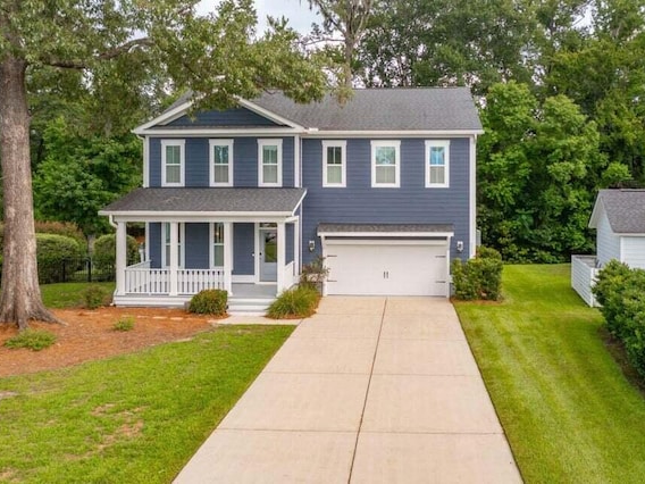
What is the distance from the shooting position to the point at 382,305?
58.5 ft

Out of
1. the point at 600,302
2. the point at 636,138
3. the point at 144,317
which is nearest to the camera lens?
the point at 600,302

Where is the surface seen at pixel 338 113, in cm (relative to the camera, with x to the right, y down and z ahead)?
(55, -428, 2084)

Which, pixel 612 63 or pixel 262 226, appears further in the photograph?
pixel 612 63

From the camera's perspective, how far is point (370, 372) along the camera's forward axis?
10.8 meters

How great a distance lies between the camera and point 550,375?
10444 mm

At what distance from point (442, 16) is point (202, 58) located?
28295 mm

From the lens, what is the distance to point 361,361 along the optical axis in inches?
454

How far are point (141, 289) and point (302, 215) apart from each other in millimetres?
5326

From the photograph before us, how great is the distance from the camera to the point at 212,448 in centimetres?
736

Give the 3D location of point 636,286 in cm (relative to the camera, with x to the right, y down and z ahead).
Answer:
(599, 86, 1184)

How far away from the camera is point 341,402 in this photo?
29.9 feet

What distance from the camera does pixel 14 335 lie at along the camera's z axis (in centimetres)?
1331

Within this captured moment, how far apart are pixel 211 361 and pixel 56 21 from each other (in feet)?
26.2

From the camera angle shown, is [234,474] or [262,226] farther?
[262,226]

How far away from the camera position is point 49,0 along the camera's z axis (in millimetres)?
12727

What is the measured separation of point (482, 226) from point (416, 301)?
521 inches

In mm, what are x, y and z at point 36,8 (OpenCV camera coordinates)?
(-5623, -4597, 12496)

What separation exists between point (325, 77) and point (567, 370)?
9.67 m

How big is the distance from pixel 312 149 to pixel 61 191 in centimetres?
1322

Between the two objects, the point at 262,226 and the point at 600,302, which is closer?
the point at 600,302

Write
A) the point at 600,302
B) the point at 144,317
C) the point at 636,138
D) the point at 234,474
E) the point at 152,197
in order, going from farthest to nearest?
the point at 636,138
the point at 152,197
the point at 144,317
the point at 600,302
the point at 234,474

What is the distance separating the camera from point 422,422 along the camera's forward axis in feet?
27.1
